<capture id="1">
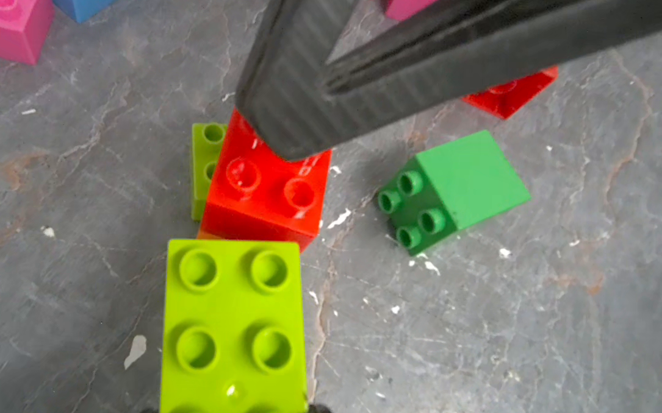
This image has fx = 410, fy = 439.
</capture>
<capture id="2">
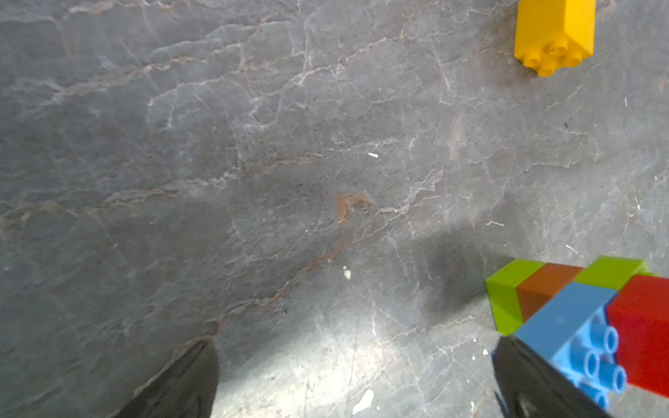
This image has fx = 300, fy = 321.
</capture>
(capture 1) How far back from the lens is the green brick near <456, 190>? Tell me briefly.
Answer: I'd estimate 17.3 cm.
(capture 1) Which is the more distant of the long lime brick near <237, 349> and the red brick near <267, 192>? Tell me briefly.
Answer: Farther: the red brick
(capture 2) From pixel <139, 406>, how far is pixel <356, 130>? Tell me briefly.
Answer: Roughly 11.3 cm in a straight line.
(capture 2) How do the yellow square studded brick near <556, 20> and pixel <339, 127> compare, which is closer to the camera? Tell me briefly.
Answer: That's pixel <339, 127>.
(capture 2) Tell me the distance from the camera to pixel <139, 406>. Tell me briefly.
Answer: The depth is 7.5 cm.
